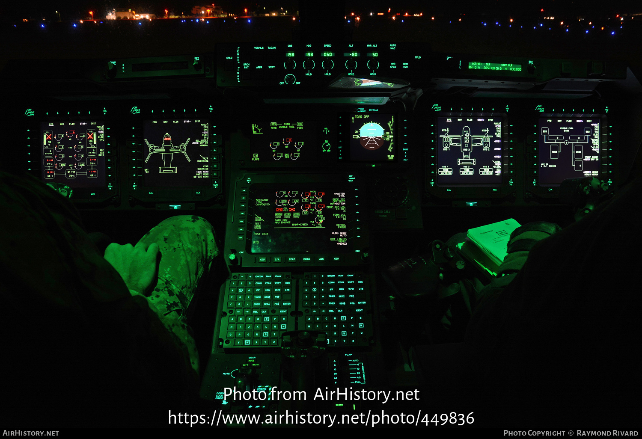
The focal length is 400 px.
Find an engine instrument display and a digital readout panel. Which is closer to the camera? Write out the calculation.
Engine instrument display: at (469, 150), depth ≈ 88.0 cm
Digital readout panel: at (300, 219), depth ≈ 75.6 cm
Depths: 75.6 < 88.0
Closer to the camera: digital readout panel
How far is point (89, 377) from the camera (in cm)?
38.7
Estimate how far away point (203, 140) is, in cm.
85.2
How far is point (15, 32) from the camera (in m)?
0.878
